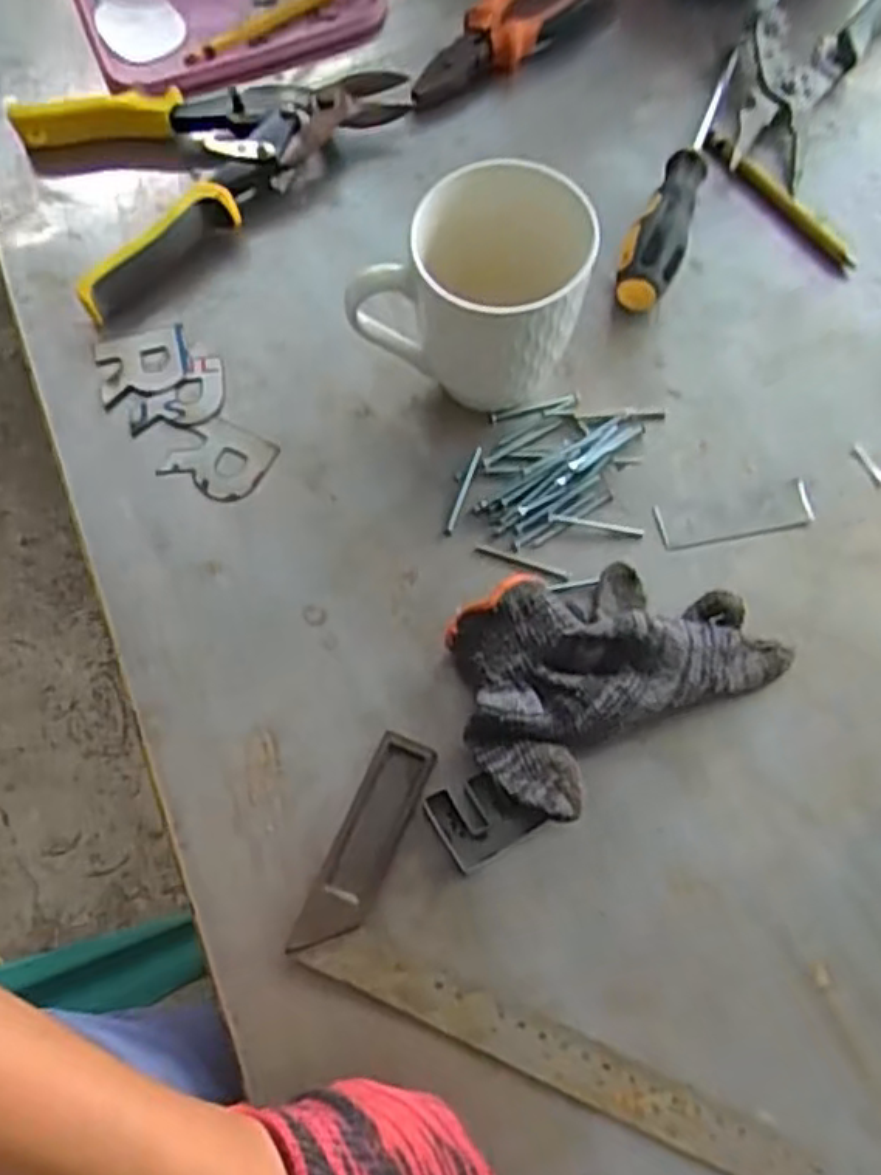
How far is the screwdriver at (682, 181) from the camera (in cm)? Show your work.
Edge pixels: (738, 57), (615, 303)
Actual size parallel to the image plane ≈ 15.9 cm
Size in the image = √((738 − 615)² + (303 − 57)²) = 275 px
Focal length ≈ 920 px
Distance from the camera = focal length × actual size ÷ size in the image = 920 × 15.9 ÷ 275 = 53.2 cm
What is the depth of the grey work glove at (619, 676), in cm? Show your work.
Edge pixels: (484, 773), (738, 596)
Actual size parallel to the image plane ≈ 14.8 cm
Size in the image = √((738 − 484)² + (773 − 596)²) = 310 px
Distance from the camera = focal length × actual size ÷ size in the image = 920 × 14.8 ÷ 310 = 43.9 cm
